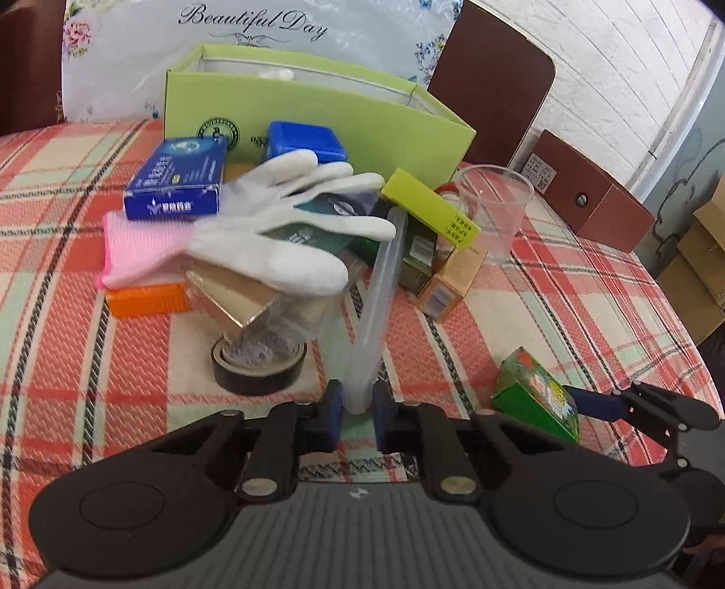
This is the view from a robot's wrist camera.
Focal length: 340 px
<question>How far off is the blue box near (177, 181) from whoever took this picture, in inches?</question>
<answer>6.2 inches</answer>
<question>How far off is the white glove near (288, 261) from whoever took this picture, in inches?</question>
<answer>5.7 inches</answer>
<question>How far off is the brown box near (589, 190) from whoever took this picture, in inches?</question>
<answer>16.6 inches</answer>
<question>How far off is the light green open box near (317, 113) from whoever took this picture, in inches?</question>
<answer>9.4 inches</answer>
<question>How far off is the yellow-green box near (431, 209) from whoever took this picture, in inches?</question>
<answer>7.9 inches</answer>
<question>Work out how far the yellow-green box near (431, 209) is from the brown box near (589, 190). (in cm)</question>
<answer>41.1 centimetres</answer>
